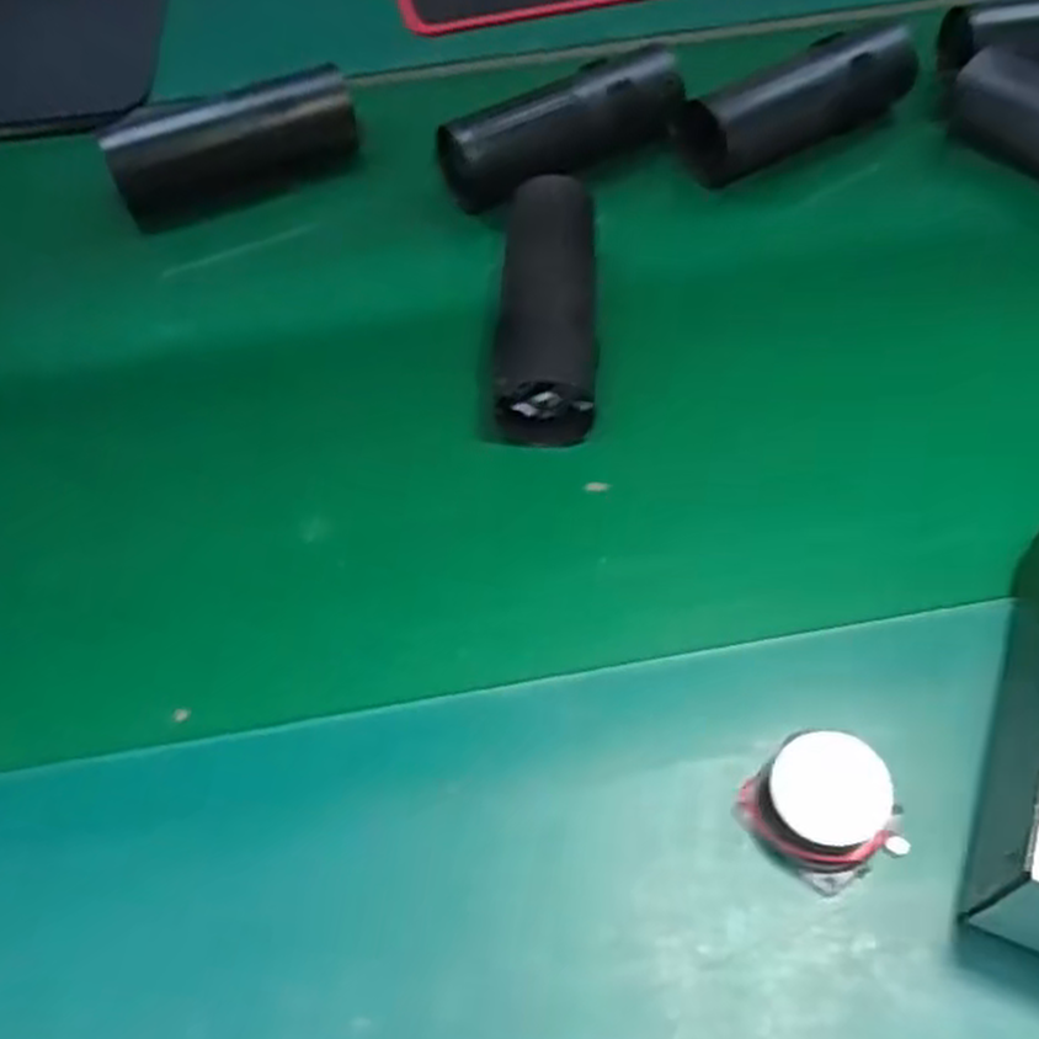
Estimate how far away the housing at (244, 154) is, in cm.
64.8
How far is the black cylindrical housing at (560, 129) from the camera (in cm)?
63.8
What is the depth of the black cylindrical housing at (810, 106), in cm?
64.6
